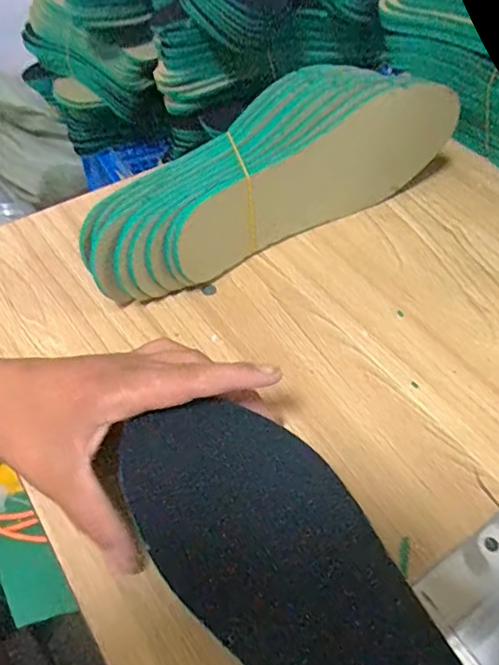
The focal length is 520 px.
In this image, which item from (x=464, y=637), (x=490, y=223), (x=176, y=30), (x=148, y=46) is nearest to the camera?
(x=464, y=637)

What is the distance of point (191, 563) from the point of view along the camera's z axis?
0.252m

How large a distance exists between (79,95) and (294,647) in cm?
78.8

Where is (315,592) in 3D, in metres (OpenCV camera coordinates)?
(0.032, 0.125, 0.251)

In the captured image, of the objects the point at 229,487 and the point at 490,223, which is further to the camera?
the point at 490,223

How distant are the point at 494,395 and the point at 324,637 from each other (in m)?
0.178

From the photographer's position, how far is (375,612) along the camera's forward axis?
0.249m

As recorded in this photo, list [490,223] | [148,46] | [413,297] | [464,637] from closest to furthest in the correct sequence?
[464,637] < [413,297] < [490,223] < [148,46]

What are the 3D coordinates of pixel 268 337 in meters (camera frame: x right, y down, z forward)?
(0.012, 0.003, 0.346)

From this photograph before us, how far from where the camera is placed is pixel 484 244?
41.6 centimetres

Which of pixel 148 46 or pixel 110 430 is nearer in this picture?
pixel 110 430

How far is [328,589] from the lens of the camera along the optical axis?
0.252 meters

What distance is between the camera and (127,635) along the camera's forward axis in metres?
0.241

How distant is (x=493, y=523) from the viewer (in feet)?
0.914

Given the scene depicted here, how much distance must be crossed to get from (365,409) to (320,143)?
187 millimetres

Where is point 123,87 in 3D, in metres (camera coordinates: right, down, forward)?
(-0.179, -0.348, 0.742)

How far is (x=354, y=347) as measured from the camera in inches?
13.70

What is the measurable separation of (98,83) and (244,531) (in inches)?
27.96

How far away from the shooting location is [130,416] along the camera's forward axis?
25.2cm

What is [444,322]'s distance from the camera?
1.193 feet

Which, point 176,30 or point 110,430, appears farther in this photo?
point 176,30

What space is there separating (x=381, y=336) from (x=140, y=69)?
22.17 inches

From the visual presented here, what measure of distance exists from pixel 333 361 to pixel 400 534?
0.112 metres
